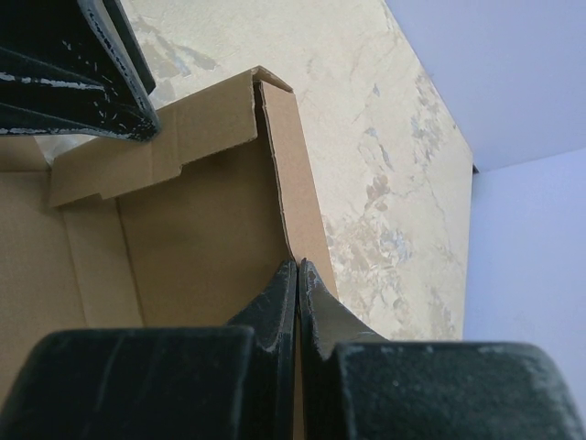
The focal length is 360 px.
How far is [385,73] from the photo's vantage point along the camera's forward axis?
1.683ft

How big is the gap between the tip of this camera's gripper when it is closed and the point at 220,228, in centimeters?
5.0

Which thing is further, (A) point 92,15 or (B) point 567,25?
(B) point 567,25

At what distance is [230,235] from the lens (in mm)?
175

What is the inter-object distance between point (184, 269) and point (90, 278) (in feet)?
0.184

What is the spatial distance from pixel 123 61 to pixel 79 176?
0.086m

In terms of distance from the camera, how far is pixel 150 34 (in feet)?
0.833

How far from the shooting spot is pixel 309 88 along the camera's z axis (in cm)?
37.9

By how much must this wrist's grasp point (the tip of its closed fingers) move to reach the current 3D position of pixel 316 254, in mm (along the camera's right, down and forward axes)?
(8, -5, 8)

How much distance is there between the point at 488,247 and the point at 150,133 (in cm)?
67.7

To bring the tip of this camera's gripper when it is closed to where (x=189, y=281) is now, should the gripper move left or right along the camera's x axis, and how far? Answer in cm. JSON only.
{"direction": "left", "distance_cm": 5.8}

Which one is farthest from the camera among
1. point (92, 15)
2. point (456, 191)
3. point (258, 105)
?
point (456, 191)

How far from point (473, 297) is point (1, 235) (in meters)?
0.661

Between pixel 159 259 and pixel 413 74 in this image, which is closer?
pixel 159 259

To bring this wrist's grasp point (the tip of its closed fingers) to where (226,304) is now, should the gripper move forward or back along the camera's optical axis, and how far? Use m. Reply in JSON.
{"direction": "forward", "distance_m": 0.034}

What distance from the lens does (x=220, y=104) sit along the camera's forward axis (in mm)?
143

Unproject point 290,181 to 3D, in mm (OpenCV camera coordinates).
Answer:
(-4, -18, 149)

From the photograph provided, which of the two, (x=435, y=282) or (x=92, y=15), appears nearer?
(x=92, y=15)

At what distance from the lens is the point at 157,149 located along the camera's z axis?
0.153 metres

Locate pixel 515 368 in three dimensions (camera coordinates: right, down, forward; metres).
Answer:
(0.019, 0.013, 0.031)

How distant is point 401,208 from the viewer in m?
0.485

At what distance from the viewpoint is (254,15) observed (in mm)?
335

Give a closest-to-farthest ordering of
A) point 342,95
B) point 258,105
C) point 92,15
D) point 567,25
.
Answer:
point 92,15
point 258,105
point 342,95
point 567,25

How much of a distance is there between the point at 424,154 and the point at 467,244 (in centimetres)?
19.6

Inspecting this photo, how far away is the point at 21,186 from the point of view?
0.602 ft

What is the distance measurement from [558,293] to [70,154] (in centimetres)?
65.9

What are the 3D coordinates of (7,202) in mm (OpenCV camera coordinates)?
(-147, -12, 178)
